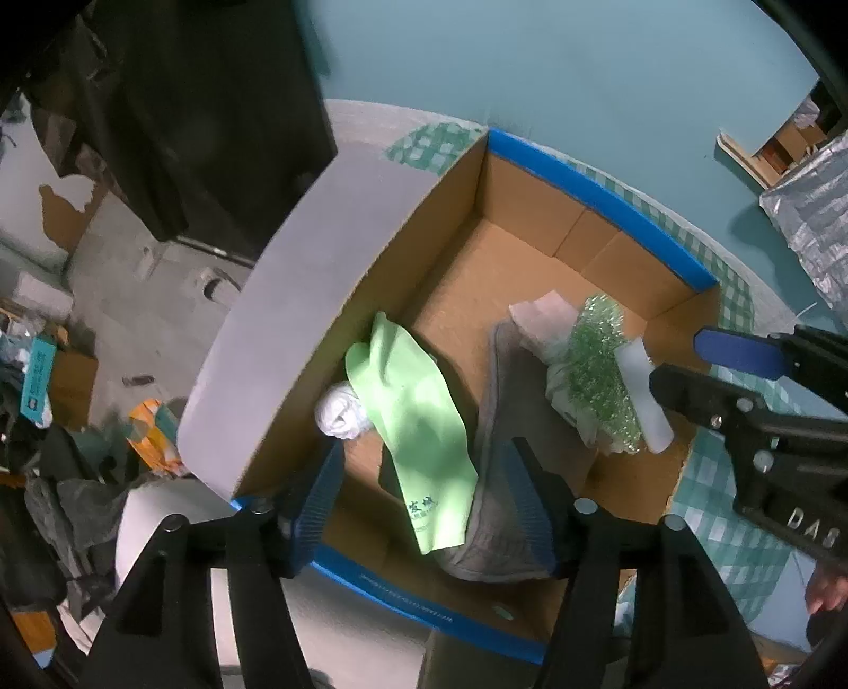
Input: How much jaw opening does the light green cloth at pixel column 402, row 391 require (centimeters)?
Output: 5.1 cm
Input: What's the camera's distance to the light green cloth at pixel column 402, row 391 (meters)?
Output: 0.207 m
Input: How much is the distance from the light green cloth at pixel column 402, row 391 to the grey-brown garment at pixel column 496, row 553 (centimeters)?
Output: 12.7 cm
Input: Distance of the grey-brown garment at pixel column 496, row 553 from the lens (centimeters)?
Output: 18.3 cm
